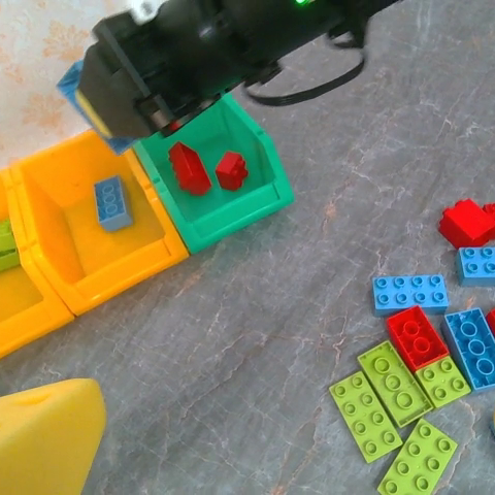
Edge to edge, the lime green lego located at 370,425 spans 3.1 centimeters.
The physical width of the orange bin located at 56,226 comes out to 12.0 centimeters.
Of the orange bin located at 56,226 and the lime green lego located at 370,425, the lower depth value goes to the lime green lego.
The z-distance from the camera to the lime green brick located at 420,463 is 30.2 centimeters.
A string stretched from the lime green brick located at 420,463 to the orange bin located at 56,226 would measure 41.5 centimeters.
